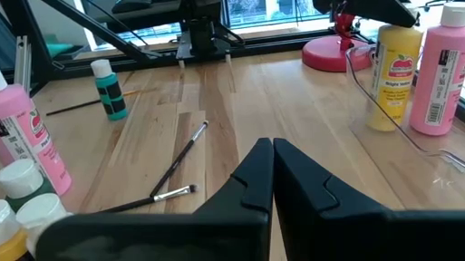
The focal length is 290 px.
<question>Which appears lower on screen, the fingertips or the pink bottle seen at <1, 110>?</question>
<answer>The fingertips.</answer>
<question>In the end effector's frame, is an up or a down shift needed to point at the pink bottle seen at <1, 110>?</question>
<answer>Down.</answer>
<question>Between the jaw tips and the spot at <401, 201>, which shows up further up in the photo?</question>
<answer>The jaw tips.</answer>
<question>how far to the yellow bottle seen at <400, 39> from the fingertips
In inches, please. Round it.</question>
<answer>12 in.</answer>
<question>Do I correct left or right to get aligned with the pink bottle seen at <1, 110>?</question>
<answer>Left.</answer>
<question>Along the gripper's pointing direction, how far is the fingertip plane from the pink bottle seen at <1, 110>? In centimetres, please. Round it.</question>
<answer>16 cm.</answer>
